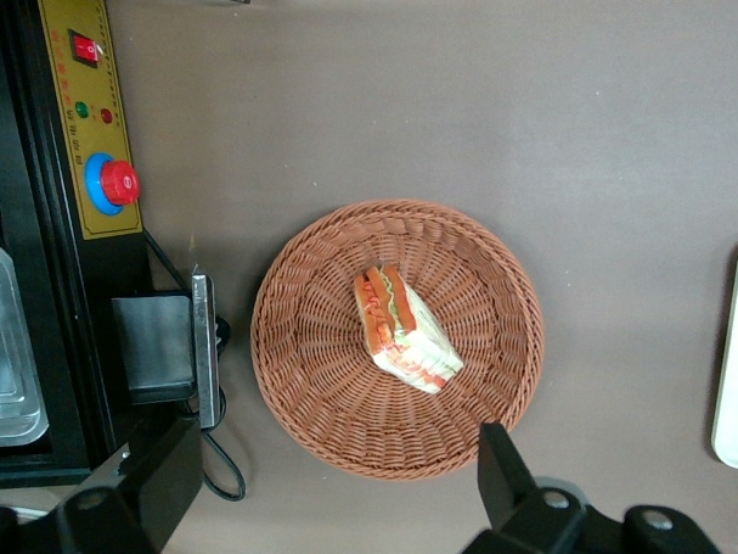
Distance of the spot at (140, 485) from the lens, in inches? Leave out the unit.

4.5

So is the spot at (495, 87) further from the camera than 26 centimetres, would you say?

Yes

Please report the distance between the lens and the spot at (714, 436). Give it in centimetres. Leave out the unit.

51.7

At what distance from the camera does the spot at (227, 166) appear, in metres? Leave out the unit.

0.506

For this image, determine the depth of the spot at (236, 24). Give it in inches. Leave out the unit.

19.0

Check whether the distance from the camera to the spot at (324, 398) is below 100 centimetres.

Yes

